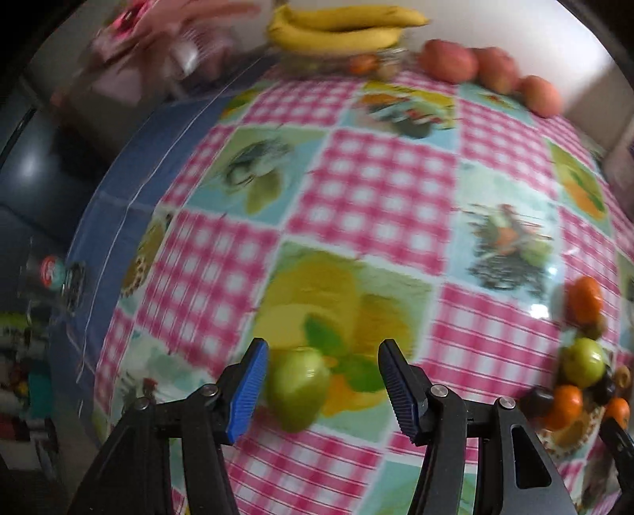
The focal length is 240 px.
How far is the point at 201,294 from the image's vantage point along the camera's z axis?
0.18m

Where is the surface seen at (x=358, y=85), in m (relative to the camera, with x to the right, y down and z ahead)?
(0.047, -0.241, 0.231)

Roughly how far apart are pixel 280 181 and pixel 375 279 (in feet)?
0.39

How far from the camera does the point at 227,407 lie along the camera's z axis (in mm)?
68

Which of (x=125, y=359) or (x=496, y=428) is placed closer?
(x=496, y=428)

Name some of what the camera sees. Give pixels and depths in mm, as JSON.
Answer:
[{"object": "smooth green fruit", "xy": [299, 386], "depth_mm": 123}]

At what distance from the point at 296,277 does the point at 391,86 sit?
26.5cm

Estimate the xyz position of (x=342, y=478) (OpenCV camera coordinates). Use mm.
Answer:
(15, 136, 125)

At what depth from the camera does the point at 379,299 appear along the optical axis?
6.30 inches

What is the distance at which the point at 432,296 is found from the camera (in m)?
0.15

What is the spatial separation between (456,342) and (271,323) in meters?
0.13

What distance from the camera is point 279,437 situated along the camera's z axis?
142 millimetres

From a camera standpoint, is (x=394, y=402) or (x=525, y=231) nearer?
(x=394, y=402)

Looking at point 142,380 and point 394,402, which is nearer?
point 394,402

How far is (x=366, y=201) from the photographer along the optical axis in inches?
7.18

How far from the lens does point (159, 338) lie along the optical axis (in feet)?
0.58

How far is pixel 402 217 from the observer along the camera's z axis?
17.4cm

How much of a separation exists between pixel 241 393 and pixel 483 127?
1.025 feet
